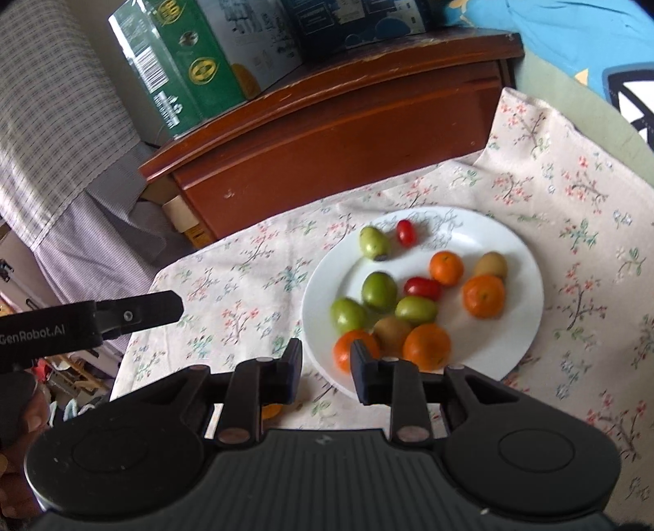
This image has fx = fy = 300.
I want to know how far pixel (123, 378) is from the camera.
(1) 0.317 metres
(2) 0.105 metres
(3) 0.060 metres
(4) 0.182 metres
(1)
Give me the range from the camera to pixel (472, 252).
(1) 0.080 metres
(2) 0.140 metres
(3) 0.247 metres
(3)
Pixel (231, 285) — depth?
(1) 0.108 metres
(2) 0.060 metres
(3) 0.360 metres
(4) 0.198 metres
(3)
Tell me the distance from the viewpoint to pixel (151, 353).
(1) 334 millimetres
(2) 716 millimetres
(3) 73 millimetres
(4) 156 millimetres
(1)
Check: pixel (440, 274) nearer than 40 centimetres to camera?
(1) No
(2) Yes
(2)
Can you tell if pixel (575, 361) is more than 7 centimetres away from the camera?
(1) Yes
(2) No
(1)
